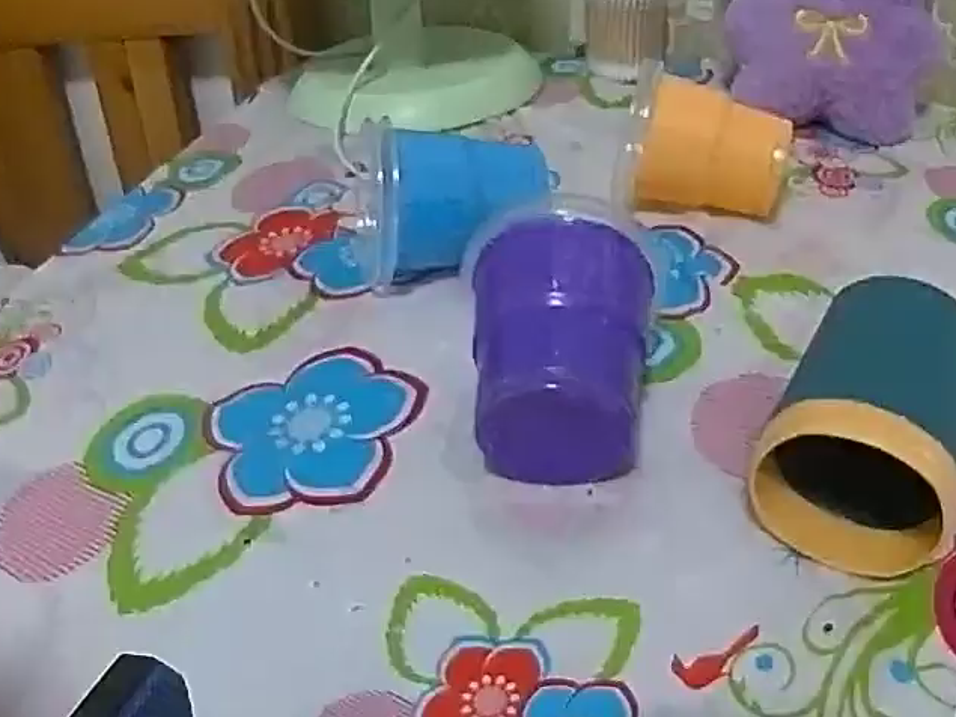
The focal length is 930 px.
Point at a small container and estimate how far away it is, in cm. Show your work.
Position in the image: (559, 271)
Opposite edges: (556, 196), (572, 482)
Size in pixels = √((572 - 556)² + (482 - 196)²) = 286 px
Actual size ≈ 10.1 cm
Depth = focal length · actual size / size in pixels = 930 · 10.1 / 286 = 32.8 cm
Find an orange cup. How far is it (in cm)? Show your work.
Position in the image: (700, 148)
Opposite edges: (629, 132), (788, 167)
Size in pixels = √((788 - 629)² + (167 - 132)²) = 163 px
Actual size ≈ 8.0 cm
Depth = focal length · actual size / size in pixels = 930 · 8.0 / 163 = 45.6 cm
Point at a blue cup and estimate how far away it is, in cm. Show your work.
Position in the image: (432, 189)
Opposite edges: (451, 133), (454, 269)
Size in pixels = √((454 - 451)² + (269 - 133)²) = 136 px
Actual size ≈ 6.1 cm
Depth = focal length · actual size / size in pixels = 930 · 6.1 / 136 = 41.7 cm
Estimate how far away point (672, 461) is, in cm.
33.3
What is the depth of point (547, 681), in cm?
26.3
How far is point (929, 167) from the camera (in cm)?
53.2
